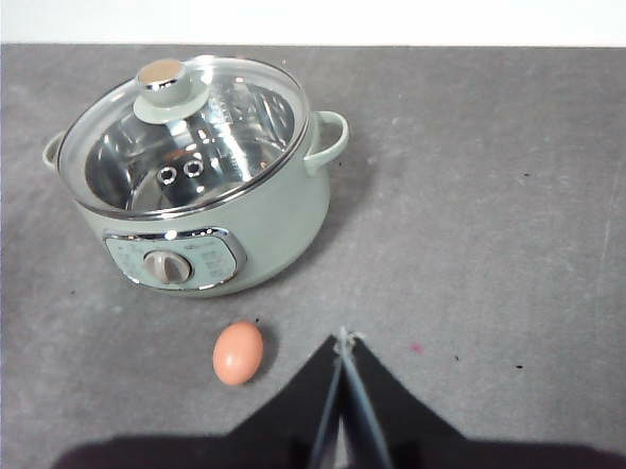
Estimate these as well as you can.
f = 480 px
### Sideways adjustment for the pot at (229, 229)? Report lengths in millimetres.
100 millimetres left.

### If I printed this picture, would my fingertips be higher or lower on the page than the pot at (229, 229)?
The fingertips are lower in the picture.

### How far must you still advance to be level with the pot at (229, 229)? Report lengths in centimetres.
Still 27.0 centimetres.

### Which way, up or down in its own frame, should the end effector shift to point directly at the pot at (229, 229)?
Go down.

